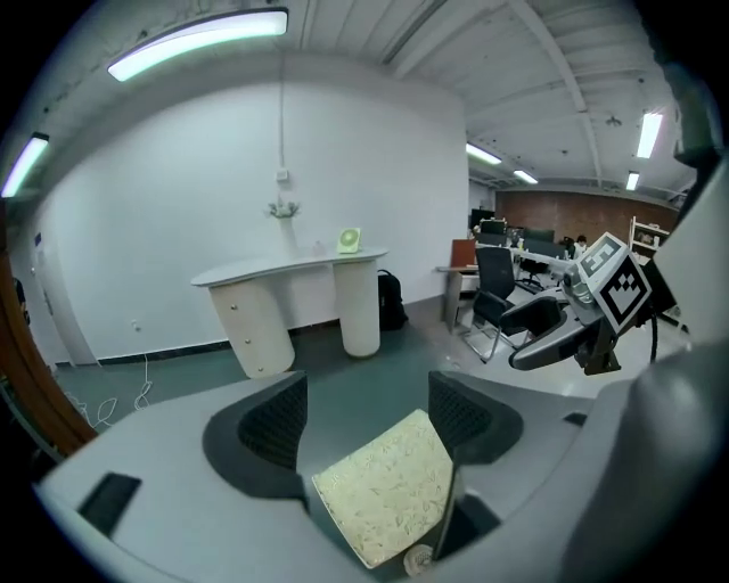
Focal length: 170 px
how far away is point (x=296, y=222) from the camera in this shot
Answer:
57.2 inches, roughly.
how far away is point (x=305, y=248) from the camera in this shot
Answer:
61.1 inches, roughly.
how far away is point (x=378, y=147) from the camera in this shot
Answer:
58.5 inches, roughly.
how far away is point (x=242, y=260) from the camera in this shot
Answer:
53.5 inches, roughly.
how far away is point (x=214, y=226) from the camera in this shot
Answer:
46.1 inches, roughly.
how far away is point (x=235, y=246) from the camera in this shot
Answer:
51.2 inches, roughly.
